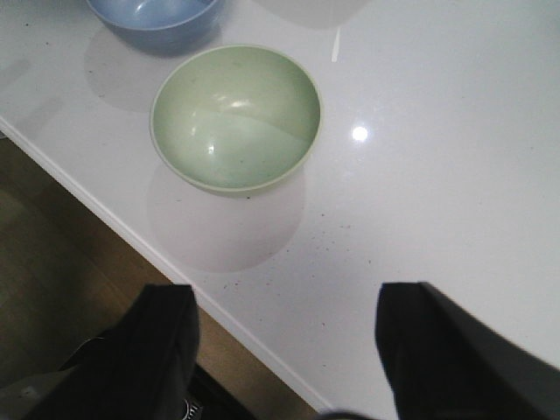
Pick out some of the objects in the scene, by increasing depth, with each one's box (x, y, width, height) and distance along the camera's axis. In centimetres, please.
green bowl: [150, 46, 171, 146]; 38.2 cm
blue bowl: [87, 0, 137, 55]; 45.2 cm

